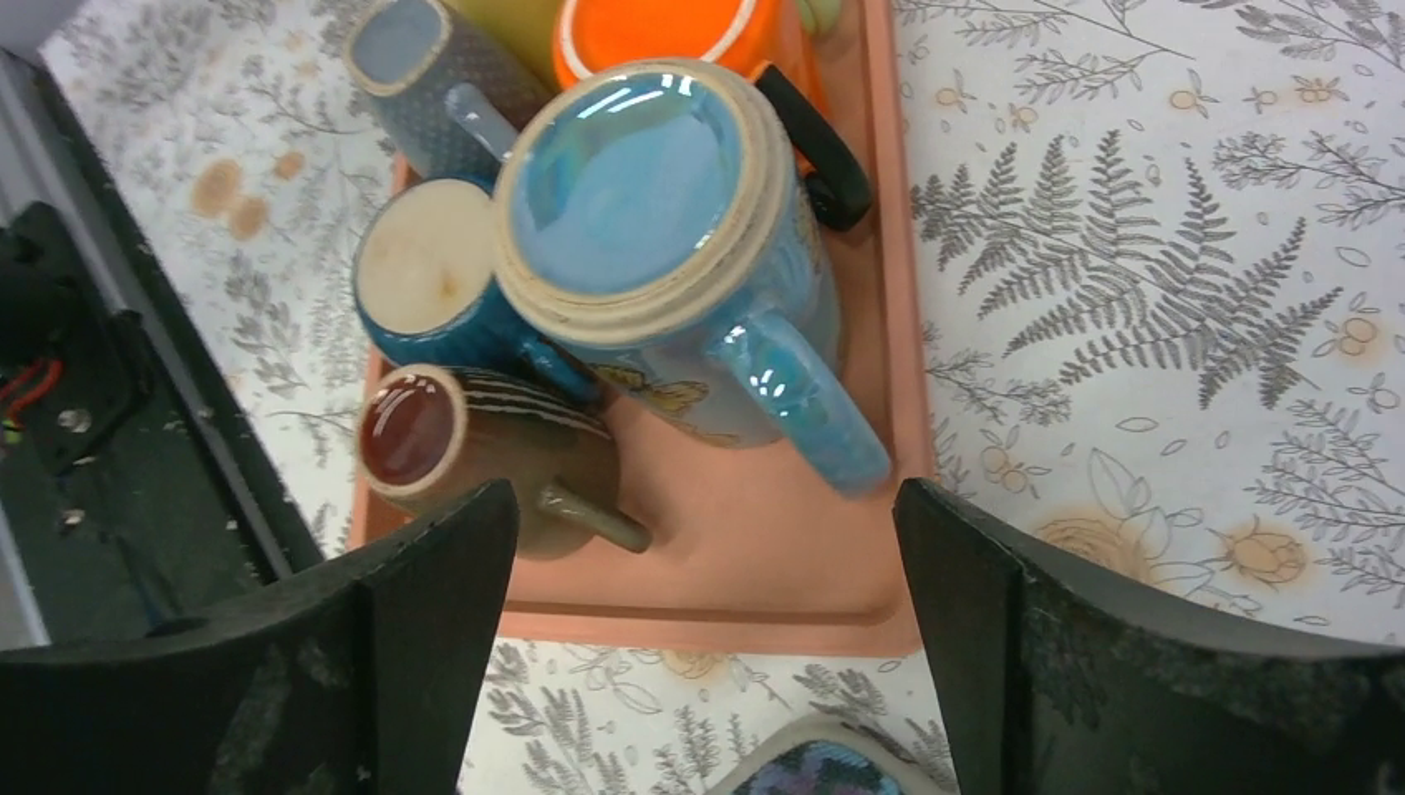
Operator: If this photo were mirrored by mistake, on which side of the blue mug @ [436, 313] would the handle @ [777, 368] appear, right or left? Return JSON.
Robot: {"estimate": "left"}
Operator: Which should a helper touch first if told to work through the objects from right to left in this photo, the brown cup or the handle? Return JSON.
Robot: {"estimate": "the handle"}
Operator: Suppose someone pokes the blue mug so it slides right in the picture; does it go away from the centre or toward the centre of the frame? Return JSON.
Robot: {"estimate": "toward the centre"}
